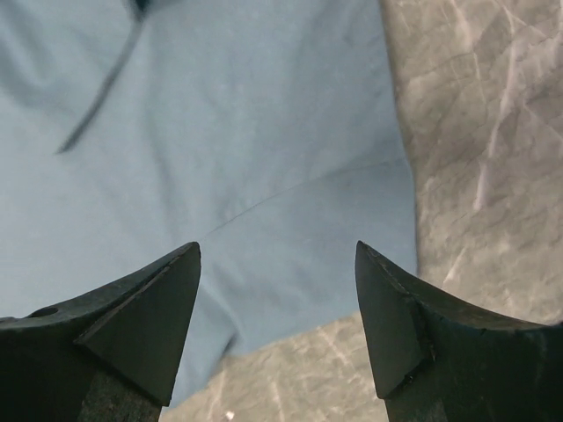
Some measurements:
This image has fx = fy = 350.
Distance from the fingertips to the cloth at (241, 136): 8.9 cm.
